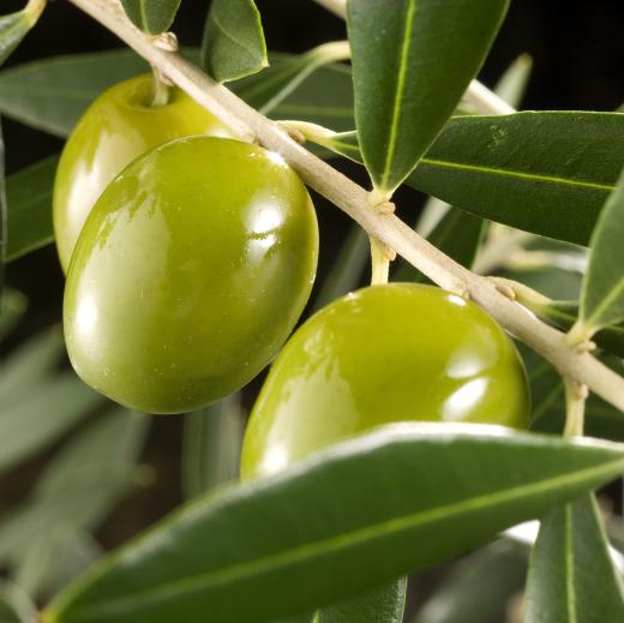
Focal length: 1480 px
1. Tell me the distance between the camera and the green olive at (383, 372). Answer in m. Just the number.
0.113
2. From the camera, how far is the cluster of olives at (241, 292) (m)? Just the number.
0.121
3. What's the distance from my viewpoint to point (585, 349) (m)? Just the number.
0.120
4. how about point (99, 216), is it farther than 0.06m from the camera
yes
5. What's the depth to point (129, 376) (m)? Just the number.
0.123
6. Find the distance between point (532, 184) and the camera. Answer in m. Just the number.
0.129
